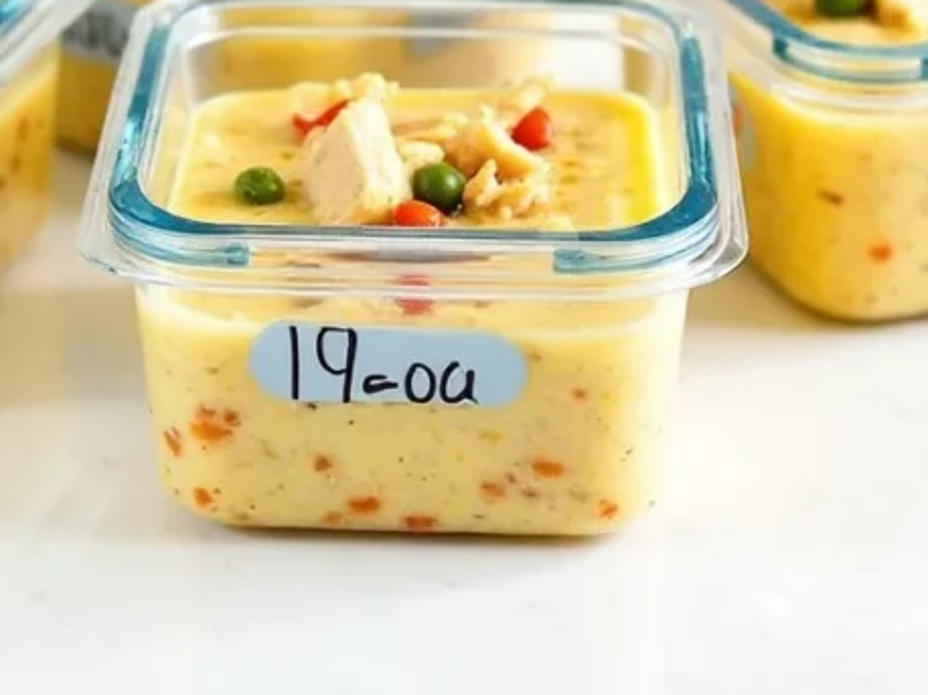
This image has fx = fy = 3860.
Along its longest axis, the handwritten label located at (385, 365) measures 5.9 cm.
